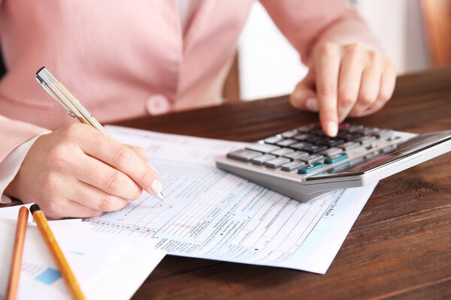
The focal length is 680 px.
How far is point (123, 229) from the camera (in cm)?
45.8
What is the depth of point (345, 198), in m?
0.481
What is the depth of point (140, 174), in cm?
46.9
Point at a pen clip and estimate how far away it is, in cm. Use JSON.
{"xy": [53, 95], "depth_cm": 48.9}
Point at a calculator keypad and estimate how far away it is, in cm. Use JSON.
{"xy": [313, 148], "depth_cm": 53.4}
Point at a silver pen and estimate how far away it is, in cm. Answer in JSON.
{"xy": [71, 103], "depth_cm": 48.7}
